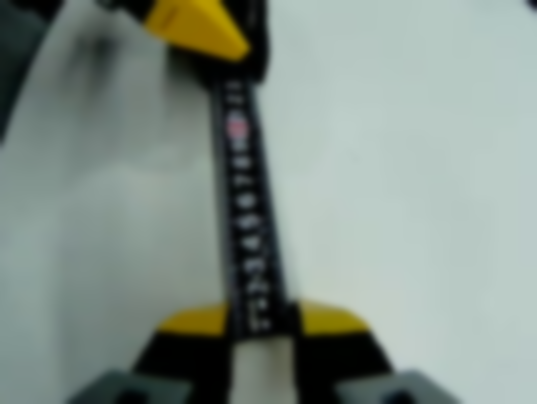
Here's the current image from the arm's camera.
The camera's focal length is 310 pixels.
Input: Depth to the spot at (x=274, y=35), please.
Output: 19.1cm
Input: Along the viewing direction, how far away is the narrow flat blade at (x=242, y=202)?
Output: 13.5cm
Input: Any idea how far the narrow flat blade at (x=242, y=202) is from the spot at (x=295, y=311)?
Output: 5.3cm
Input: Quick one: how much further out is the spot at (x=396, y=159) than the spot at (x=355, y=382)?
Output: 9.6cm
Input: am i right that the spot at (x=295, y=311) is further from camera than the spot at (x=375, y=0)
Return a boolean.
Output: False
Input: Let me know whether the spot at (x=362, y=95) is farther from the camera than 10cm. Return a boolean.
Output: True
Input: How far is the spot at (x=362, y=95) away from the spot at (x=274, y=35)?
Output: 7.7cm
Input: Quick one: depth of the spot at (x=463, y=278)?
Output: 13.5cm
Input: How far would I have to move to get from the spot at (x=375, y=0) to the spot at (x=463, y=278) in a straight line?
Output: 22.4cm
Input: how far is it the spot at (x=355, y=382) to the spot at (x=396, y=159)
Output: 12.6cm
